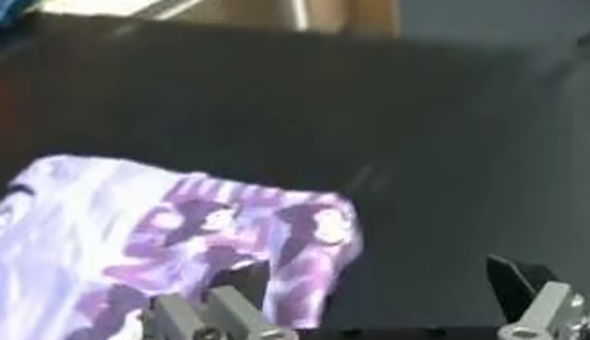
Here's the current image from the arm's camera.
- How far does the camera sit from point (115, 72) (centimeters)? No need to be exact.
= 62
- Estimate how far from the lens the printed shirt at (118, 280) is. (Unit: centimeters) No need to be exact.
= 34
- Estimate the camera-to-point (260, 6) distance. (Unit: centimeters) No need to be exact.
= 246
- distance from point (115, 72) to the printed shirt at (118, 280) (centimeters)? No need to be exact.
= 33
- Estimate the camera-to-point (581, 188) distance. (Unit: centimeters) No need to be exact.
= 33
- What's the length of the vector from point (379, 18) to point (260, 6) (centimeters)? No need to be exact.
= 51
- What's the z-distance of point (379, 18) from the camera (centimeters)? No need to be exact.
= 246
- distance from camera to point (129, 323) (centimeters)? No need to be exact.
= 31
